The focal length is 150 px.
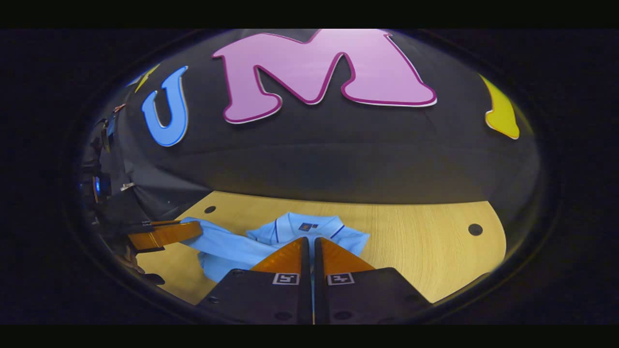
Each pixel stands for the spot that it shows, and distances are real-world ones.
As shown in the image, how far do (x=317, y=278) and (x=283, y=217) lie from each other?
1.196ft

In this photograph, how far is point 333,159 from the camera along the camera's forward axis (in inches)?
12.62

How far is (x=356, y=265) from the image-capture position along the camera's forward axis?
86 millimetres

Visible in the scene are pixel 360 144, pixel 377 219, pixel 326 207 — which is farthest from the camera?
pixel 326 207

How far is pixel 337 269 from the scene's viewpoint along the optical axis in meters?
0.081

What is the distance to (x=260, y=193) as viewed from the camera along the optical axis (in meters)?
0.532

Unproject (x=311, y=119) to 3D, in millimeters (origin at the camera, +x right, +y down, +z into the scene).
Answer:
(3, -142, 249)

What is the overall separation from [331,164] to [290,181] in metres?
0.147

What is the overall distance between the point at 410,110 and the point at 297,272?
0.989ft

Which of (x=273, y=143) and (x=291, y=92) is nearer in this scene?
(x=291, y=92)

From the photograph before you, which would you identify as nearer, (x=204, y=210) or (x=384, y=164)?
(x=384, y=164)

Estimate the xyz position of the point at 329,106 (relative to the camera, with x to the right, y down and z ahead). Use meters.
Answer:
(0.034, -0.158, 0.218)

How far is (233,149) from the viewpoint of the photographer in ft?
1.170

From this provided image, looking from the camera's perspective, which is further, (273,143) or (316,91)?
(273,143)

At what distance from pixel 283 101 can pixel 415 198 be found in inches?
17.81

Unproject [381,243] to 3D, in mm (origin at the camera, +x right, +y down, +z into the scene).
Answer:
(173, 158, 292)

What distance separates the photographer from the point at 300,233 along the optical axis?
36.4 centimetres

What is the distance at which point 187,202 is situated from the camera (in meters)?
0.578

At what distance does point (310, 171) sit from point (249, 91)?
10.49 inches

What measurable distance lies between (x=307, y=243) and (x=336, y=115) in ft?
0.768

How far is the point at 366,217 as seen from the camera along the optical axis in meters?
0.388

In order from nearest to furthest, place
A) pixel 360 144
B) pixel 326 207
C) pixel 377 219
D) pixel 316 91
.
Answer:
1. pixel 316 91
2. pixel 360 144
3. pixel 377 219
4. pixel 326 207

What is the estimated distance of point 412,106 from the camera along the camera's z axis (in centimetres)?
16.3
